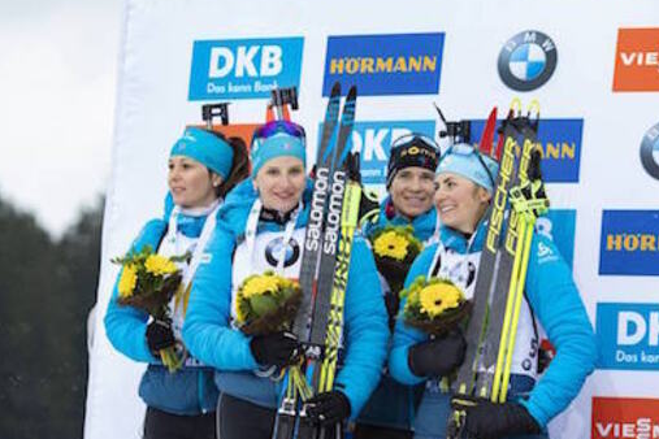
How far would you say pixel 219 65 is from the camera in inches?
591

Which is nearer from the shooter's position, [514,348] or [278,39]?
[514,348]

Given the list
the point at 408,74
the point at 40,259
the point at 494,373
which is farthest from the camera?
the point at 40,259

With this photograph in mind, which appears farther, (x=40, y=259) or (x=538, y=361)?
(x=40, y=259)

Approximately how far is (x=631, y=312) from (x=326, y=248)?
1.93 m

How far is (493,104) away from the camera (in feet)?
46.1

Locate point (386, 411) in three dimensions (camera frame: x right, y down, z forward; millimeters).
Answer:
(207, 693, 12593)

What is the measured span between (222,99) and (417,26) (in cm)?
103

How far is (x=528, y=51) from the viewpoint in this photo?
1398 cm

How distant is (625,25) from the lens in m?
13.8

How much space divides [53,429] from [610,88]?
56134 mm

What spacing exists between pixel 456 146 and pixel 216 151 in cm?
129

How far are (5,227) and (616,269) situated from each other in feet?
211

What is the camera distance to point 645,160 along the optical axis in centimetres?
1353

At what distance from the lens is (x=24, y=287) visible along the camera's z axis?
254 ft

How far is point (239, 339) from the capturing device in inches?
451

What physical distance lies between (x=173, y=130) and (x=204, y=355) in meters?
3.66

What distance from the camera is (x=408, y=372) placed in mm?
11749

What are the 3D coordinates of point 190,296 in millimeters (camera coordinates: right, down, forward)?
(-476, 265, 11932)

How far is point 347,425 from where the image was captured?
12992 mm

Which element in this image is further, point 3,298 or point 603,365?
point 3,298

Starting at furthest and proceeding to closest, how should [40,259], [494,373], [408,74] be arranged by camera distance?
[40,259] > [408,74] > [494,373]

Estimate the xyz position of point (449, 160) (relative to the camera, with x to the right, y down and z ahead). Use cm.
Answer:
(42, -21, 1222)
